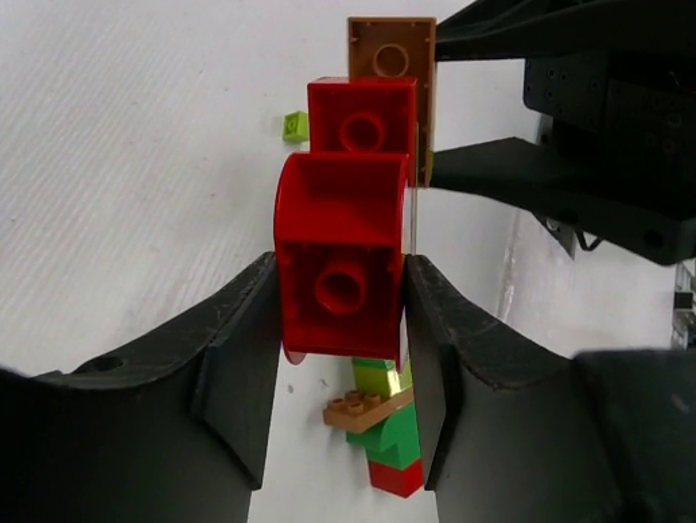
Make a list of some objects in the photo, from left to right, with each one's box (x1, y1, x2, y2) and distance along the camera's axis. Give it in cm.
green toy brick: [283, 111, 310, 143]; 33.2 cm
small lime green brick: [351, 357, 413, 398]; 34.5 cm

